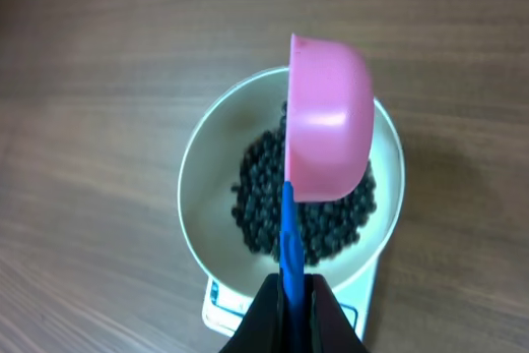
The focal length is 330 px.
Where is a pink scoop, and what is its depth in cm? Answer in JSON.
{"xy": [331, 105], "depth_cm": 11.6}
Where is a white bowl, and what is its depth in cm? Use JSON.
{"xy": [243, 114], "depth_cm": 27.4}
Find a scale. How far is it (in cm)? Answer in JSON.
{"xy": [224, 308], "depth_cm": 30.9}
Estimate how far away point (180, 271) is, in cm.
35.7
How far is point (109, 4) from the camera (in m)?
0.52
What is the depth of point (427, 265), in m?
0.28
